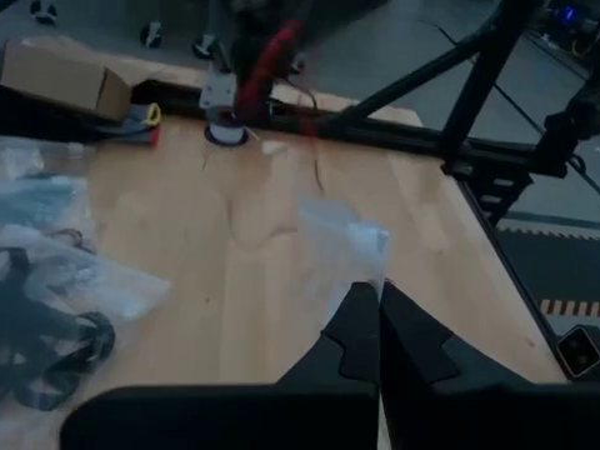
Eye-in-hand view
Find out if point (521, 115) is farther than 6 m from the camera
(Y/N)
=> N.
What is the distance between the camera and point (434, 104), in meters?
=> Approximately 2.872 m.
please estimate depth for point (118, 118)
(Unit: meters)
=> Approximately 0.560 m.
Looking at this photo, what's the depth of point (455, 344), in meters?
=> Approximately 0.068 m.
Say the depth of point (441, 161). (Unit: meters)
=> Approximately 0.729 m.
what is distance between point (521, 115) and point (118, 118)
(Unit: meters)
=> Approximately 3.380 m.
